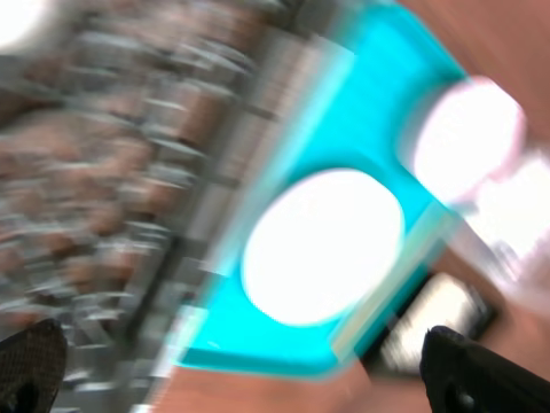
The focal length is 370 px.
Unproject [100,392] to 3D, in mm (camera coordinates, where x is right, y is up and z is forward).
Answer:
(-145, -155, 296)

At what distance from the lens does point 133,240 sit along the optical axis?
0.304 meters

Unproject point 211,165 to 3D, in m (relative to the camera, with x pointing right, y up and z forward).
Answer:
(-0.048, 0.030, 0.277)

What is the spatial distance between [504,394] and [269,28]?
0.261 m

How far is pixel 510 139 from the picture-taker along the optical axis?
0.416 metres

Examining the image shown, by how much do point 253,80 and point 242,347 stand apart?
0.318 metres

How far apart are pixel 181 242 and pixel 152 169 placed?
2.42 inches

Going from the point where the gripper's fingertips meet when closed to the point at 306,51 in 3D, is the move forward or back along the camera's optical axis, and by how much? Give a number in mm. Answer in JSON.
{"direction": "forward", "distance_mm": 157}

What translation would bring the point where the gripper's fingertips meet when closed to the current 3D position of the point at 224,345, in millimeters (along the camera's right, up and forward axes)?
(-52, -129, 337)

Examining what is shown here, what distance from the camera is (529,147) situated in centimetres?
53.3

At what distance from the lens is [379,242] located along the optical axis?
1.519ft

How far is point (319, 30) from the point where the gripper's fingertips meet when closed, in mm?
206

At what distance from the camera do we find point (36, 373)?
78 mm

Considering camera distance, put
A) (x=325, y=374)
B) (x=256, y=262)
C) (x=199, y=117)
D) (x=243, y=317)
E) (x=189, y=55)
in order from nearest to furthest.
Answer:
1. (x=189, y=55)
2. (x=199, y=117)
3. (x=256, y=262)
4. (x=243, y=317)
5. (x=325, y=374)

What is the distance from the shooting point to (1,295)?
0.270 meters

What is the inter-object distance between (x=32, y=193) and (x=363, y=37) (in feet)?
0.973

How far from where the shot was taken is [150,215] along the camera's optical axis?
0.996 feet

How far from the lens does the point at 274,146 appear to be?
286mm

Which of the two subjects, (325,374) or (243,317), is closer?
(243,317)

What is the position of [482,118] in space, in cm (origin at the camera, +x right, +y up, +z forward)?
(20.2, 8.5, 37.8)

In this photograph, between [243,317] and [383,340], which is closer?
[243,317]

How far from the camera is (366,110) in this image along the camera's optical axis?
0.369m

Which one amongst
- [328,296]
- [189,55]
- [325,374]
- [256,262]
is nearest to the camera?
[189,55]

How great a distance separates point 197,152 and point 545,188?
50.5 cm

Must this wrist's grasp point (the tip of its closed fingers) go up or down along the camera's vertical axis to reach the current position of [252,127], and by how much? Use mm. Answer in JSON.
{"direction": "up", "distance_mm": 89}

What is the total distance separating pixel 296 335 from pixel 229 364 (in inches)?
3.68

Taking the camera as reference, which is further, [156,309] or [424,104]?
[424,104]
